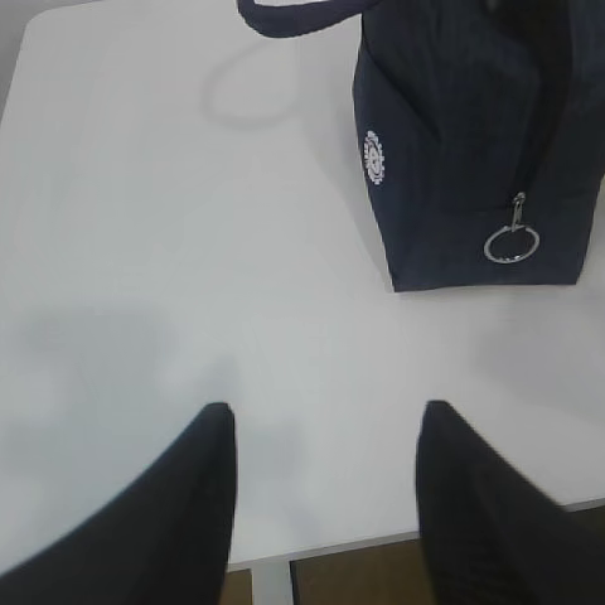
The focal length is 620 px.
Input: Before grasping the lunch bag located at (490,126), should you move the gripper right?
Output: yes
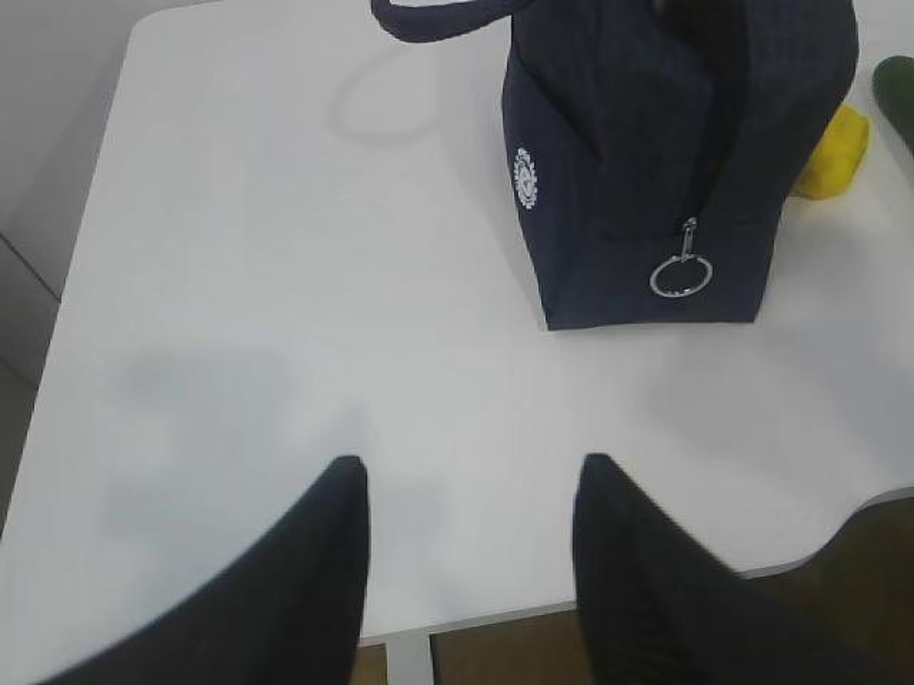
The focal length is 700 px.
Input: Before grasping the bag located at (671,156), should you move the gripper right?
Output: yes
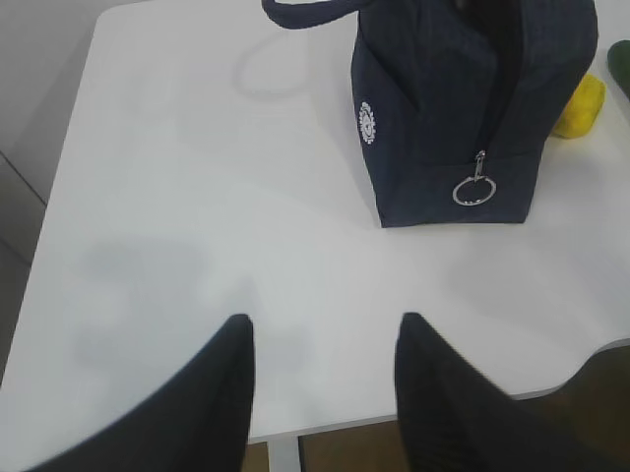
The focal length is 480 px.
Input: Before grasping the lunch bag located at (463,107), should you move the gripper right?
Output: yes
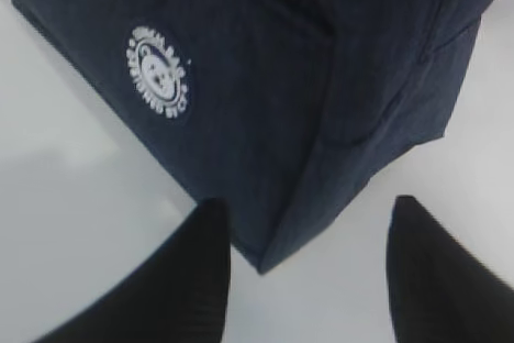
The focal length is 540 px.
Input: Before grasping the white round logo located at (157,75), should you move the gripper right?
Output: no
